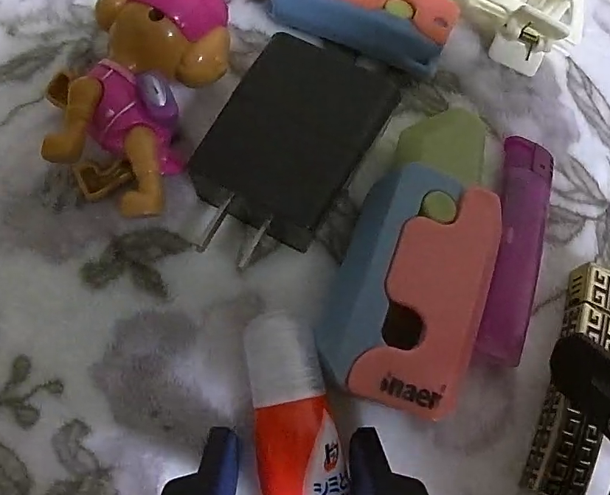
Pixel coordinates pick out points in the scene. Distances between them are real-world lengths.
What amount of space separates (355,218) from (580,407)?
8.8 cm

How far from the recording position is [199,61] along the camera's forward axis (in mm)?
126

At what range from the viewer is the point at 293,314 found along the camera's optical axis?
12.9cm

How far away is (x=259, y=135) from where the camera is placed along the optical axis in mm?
115

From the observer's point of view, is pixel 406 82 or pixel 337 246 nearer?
pixel 337 246

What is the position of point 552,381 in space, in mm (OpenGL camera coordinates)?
(84, -42, -131)

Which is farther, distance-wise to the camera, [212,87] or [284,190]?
[212,87]

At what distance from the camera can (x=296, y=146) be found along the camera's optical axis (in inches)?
4.53

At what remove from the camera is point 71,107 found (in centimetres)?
11.3

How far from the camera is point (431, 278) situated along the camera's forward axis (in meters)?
0.117

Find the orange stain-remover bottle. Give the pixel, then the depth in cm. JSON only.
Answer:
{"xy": [300, 468], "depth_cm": 9.7}

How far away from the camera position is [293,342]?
11.3cm

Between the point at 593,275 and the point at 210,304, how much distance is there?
12.7cm

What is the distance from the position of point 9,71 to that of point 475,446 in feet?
0.715

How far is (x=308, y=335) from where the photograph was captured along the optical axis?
0.118 meters

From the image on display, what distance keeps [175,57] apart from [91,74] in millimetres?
26

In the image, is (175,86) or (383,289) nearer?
(383,289)

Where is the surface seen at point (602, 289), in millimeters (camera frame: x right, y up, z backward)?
(102, -10, -131)
